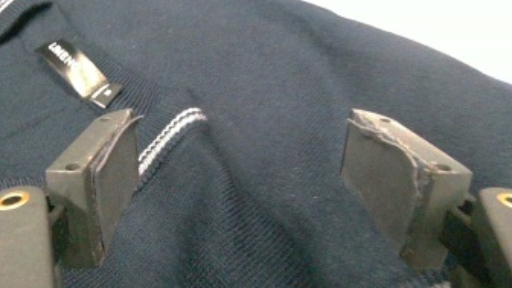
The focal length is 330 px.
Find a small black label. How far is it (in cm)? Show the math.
Location: (70, 61)
Endpoints: (68, 82), (87, 60)
Apparent size = sqrt((87 - 68)^2 + (82 - 60)^2) = 29 px
Physical size ≈ 1.7 cm
Depth = focal length * physical size / apparent size = 330 * 1.7 / 29 = 19.3 cm
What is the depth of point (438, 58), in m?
0.166
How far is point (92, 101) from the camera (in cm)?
17.7
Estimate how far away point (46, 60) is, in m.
0.194
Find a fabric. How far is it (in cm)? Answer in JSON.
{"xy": [244, 69], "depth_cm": 18.7}
